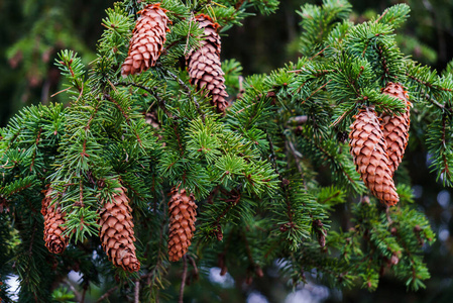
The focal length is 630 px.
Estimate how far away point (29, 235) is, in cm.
81.2
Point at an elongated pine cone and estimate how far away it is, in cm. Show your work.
Position in the image: (372, 156)
Edges: (360, 110), (386, 204)
Span in pixels = √((386 - 360)² + (204 - 110)²) = 98 px
Real span ≈ 10.8 cm
Depth = focal length × real span / span in pixels = 630 × 10.8 / 98 = 69.4 cm
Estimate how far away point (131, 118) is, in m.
0.74
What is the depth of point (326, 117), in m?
0.85
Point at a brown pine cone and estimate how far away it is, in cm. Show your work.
Position in the image: (208, 64)
Edges: (202, 14), (218, 111)
Span in pixels = √((218 - 202)² + (111 - 14)²) = 98 px
Real span ≈ 12.2 cm
Depth = focal length × real span / span in pixels = 630 × 12.2 / 98 = 78.4 cm
